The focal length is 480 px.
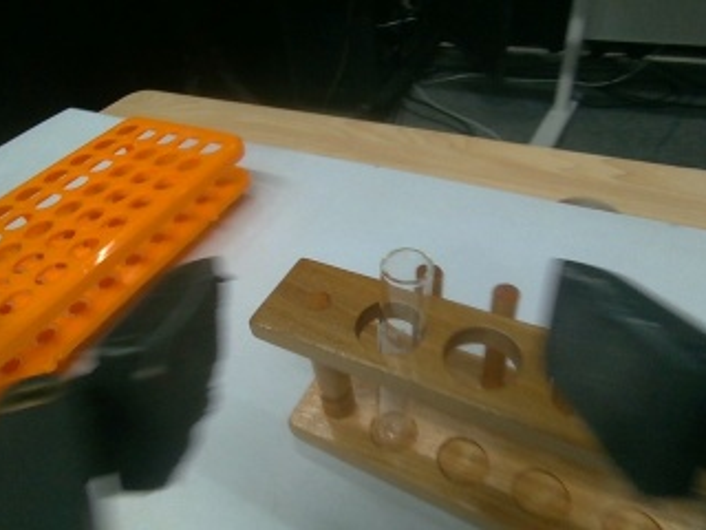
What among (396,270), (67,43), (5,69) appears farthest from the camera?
(67,43)

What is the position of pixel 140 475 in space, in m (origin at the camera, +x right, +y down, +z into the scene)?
(-0.031, 0.030, 0.067)

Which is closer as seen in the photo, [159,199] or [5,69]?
[159,199]

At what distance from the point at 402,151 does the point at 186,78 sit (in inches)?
52.73

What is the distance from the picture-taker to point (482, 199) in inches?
13.02

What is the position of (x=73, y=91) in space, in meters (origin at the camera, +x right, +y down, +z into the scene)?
(-0.721, -0.447, 1.199)

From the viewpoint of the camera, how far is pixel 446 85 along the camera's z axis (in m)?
1.875

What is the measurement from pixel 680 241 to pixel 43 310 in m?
0.351

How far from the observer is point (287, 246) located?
1.042 feet

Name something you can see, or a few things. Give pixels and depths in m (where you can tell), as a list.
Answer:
- clear tube [402,316]
- wooden rack [484,440]: 0.193 m

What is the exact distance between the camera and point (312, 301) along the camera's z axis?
16.3 centimetres

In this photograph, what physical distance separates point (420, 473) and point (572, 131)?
5.158 feet

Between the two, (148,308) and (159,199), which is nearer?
(148,308)

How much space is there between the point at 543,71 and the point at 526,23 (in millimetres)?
214

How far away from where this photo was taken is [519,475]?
0.183 m

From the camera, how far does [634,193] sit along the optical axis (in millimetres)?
347

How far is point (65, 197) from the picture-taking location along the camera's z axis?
0.996 feet

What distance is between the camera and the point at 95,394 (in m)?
0.063
